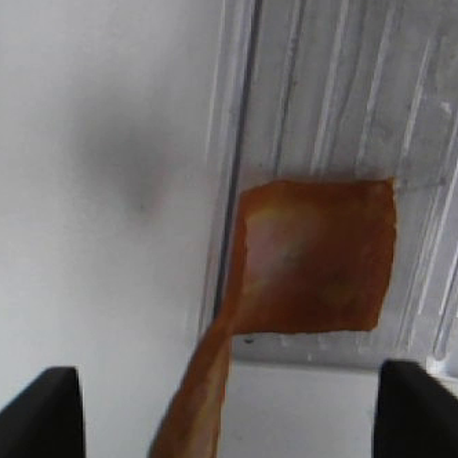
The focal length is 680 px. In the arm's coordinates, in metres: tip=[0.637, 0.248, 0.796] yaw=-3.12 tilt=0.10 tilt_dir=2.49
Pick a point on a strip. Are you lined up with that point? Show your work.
Strip: pixel (312, 257)
Where the gripper would land: (204, 250)
Offset right in the image ≈ 0.028 m
Offset up in the image ≈ 0.000 m
Image right, in the arm's axes = (cos(yaw), sin(yaw)) = (cos(-3.12), sin(-3.12)) = (-1.000, -0.022)
Image up, in the arm's axes = (-sin(yaw), cos(yaw)) = (0.022, -1.000)
Move = offset right * image right + offset up * image up = 0.028 * (-1.000, -0.022) + 0.000 * (0.022, -1.000) = (-0.028, -0.001) m
New position = tip + move = (0.637, 0.248) + (-0.028, -0.001) = (0.609, 0.247) m
Distance to move = sqrt((-0.028)^2 + (-0.001)^2) = 0.028 m
Lined up (within 0.02 m)? 0.028 >= 0.02, so no
